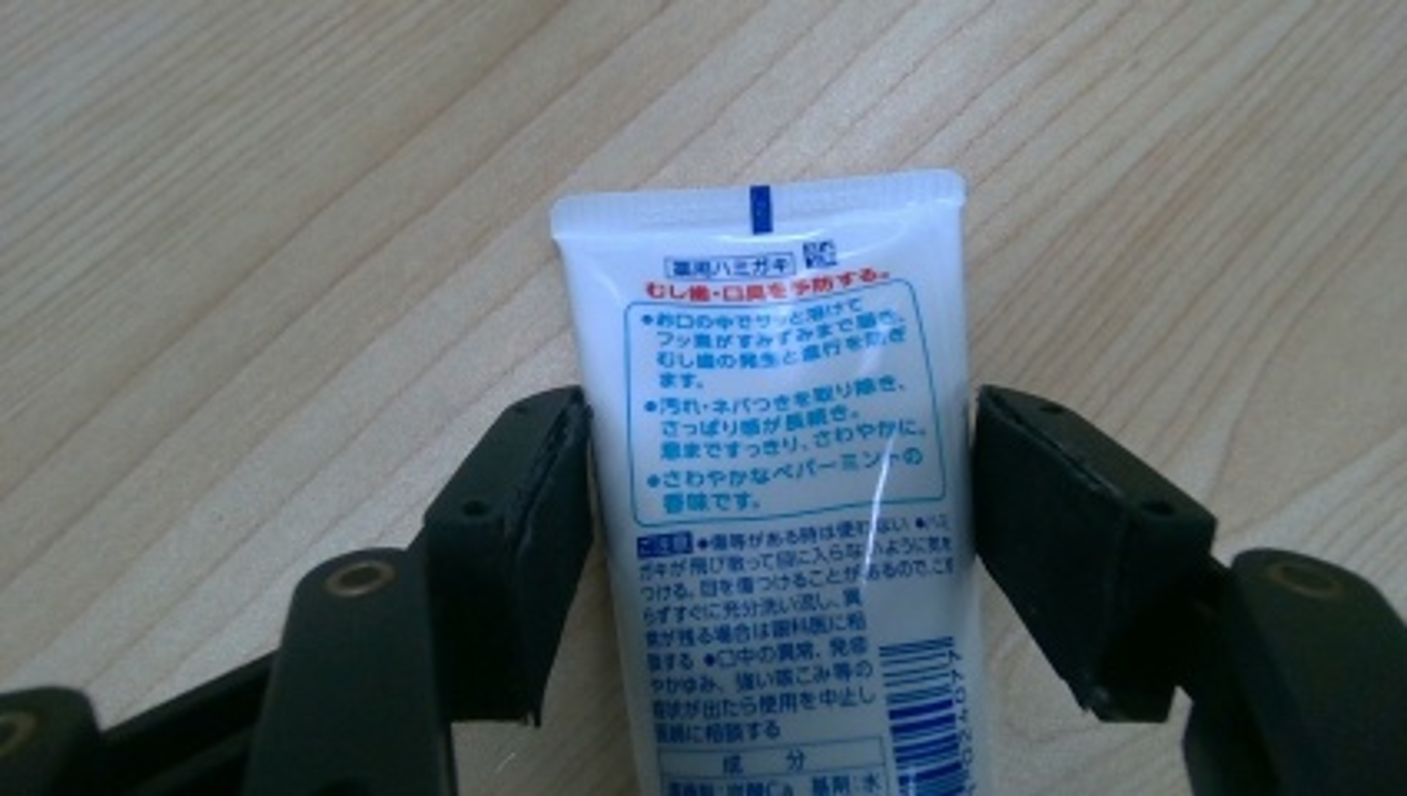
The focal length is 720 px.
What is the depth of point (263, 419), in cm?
11.1
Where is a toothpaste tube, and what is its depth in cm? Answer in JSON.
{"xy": [768, 293], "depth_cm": 8.8}
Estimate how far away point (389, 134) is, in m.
0.115
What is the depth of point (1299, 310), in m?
0.115
